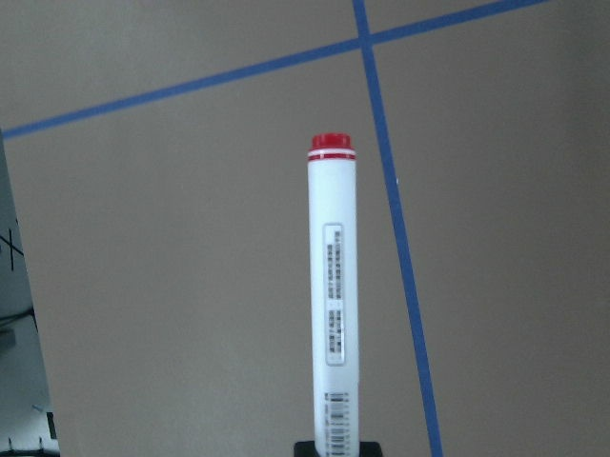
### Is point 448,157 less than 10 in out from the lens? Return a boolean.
false

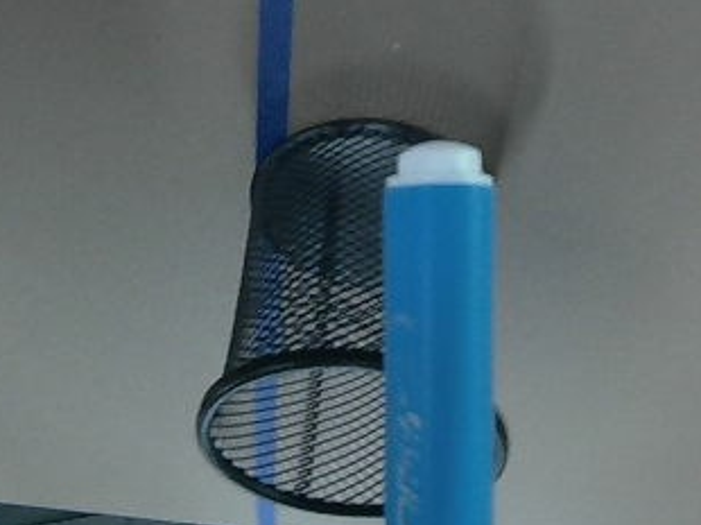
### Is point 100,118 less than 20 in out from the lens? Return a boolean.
true

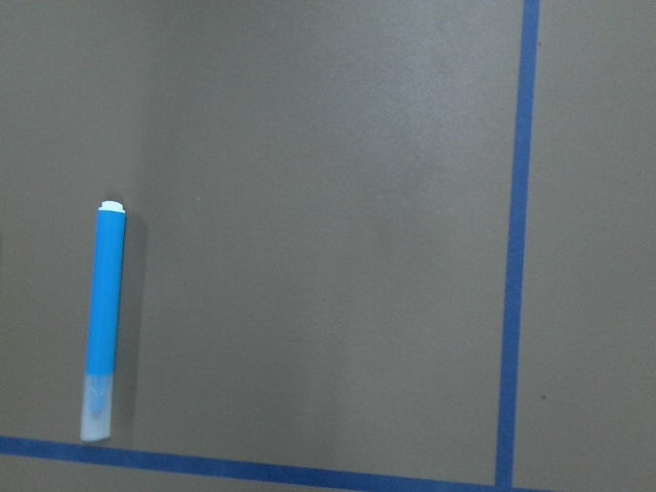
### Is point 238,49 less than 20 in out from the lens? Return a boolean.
true

